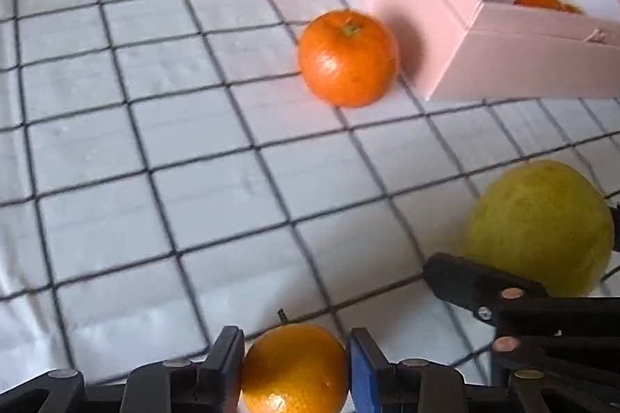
the small orange located at <344, 53> real width (inches): 2
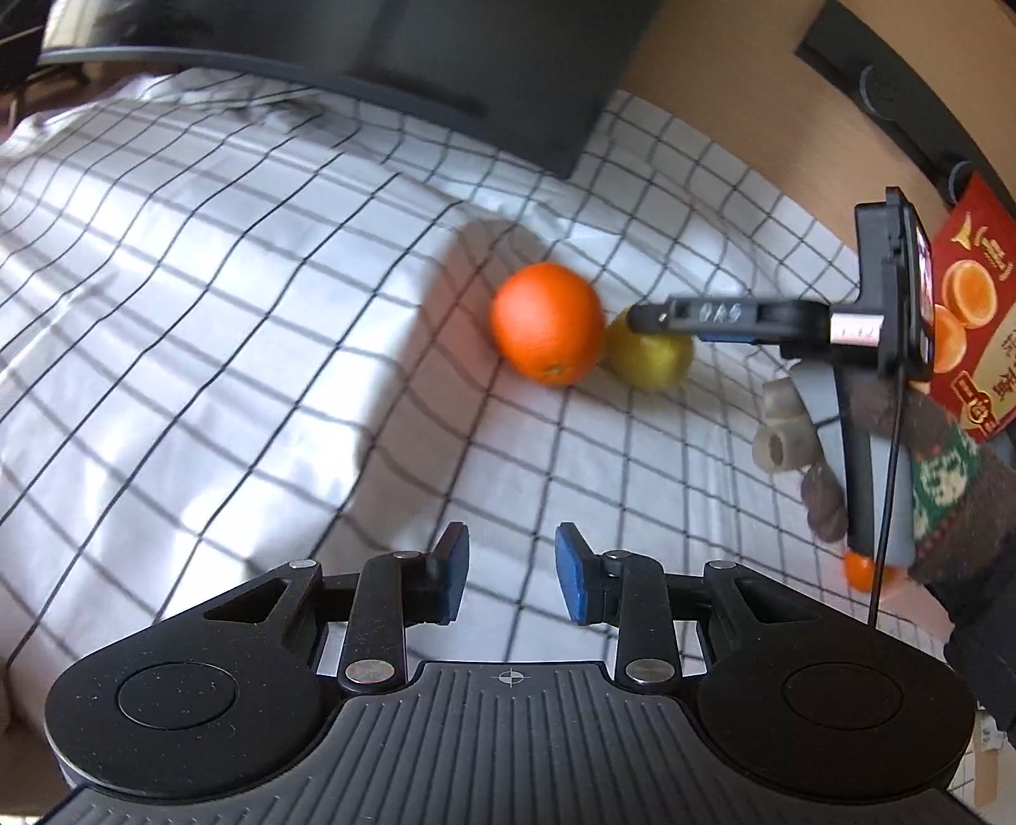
the big orange located at <548, 322> real width (inches): 3
